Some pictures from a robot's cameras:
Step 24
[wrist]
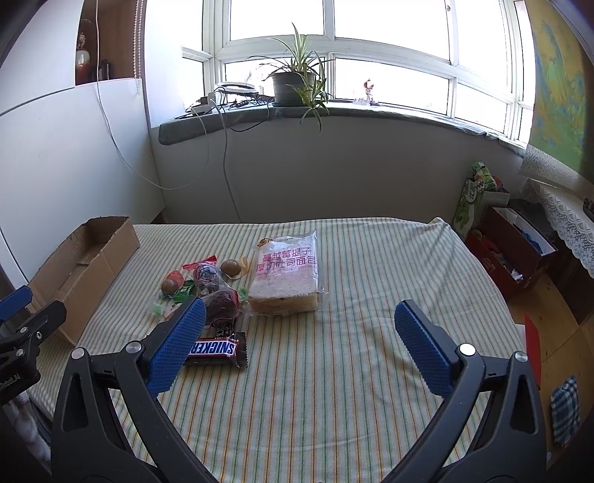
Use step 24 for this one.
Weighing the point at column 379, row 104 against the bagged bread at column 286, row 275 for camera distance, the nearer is the bagged bread at column 286, row 275.
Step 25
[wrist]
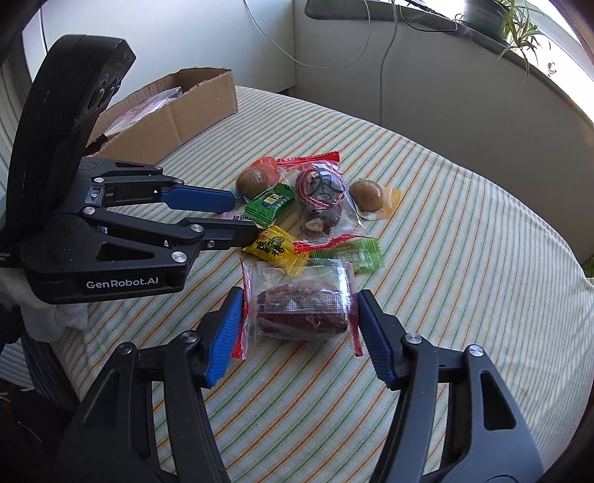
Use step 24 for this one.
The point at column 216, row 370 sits 8 in from the camera.
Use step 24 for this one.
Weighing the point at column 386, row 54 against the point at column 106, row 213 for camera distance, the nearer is the point at column 106, row 213.
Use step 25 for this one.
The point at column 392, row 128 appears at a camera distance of 21 in.
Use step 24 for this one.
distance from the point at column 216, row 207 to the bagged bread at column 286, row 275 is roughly 24 in
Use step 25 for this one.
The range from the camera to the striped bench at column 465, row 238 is 6 in.
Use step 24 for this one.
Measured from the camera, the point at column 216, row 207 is 31 in away.
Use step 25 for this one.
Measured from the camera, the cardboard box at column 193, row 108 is 8 in away.
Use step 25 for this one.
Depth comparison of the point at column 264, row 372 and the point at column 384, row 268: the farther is the point at column 384, row 268.
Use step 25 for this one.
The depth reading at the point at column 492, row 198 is 7 in.
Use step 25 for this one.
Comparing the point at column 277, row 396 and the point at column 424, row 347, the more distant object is the point at column 277, row 396.
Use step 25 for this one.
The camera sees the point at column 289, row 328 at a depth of 4 in.
